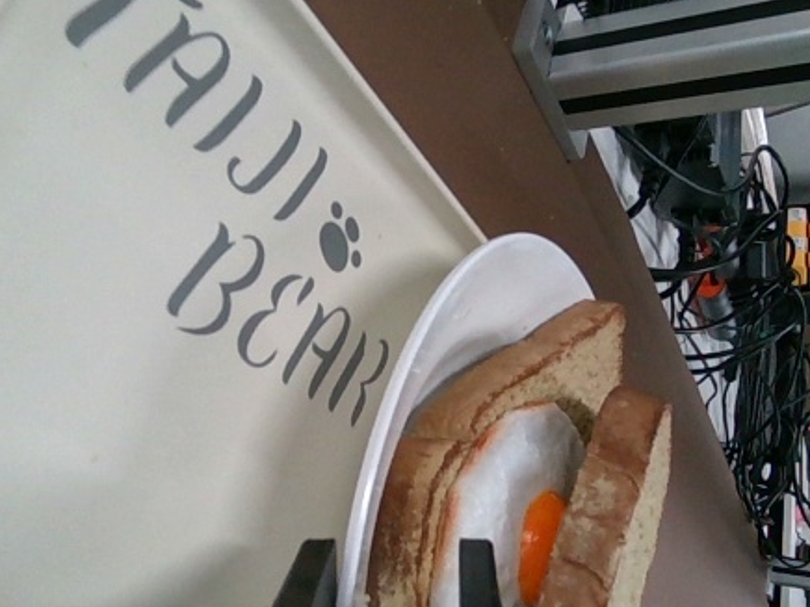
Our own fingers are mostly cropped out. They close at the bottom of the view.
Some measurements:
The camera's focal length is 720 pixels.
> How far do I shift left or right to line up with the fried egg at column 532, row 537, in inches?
1.5 in to the right
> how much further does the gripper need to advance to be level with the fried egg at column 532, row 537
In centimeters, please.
5.4 cm
